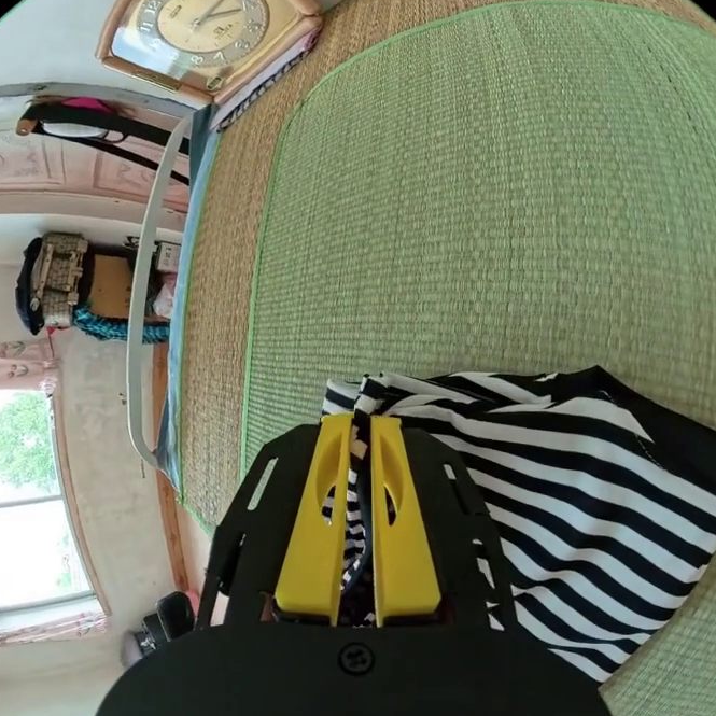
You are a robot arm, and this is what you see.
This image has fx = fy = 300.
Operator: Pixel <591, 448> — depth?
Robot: approx. 0.149 m
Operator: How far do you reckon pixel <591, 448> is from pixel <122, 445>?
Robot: approx. 3.718 m
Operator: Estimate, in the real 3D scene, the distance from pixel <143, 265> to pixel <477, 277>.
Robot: approx. 0.840 m
